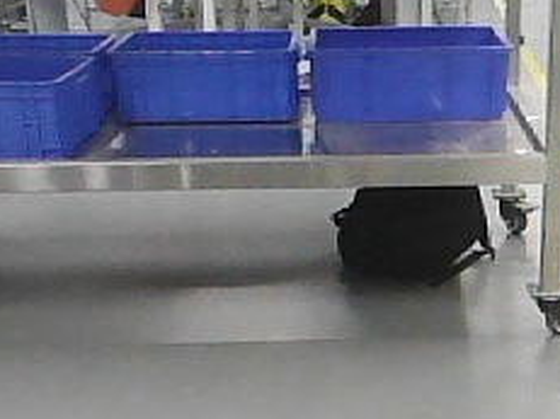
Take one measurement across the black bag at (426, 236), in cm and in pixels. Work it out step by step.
Physical size: about 35.2 cm
Edge pixels: (338, 236), (488, 236)
Size in the image = 488 - 338 = 150 px
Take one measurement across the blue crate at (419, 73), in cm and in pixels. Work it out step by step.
Physical size: about 43.2 cm
Edge pixels: (314, 76), (508, 72)
Size in the image = sqrt((508 - 314)^2 + (76 - 72)^2) = 194 px
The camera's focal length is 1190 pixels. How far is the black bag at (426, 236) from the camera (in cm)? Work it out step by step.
Depth = focal length * physical size / size in the image = 1190 * 35.2 / 150 = 279.3 cm
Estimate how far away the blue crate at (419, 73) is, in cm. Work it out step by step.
Depth = focal length * physical size / size in the image = 1190 * 43.2 / 194 = 265.0 cm
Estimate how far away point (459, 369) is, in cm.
231.5
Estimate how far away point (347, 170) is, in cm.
237.3
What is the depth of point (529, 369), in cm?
231.2
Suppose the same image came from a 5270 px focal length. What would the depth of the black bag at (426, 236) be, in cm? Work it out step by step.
Depth = focal length * physical size / size in the image = 5270 * 35.2 / 150 = 1236.7 cm
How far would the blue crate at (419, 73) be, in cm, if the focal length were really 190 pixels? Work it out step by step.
Depth = focal length * physical size / size in the image = 190 * 43.2 / 194 = 42.3 cm
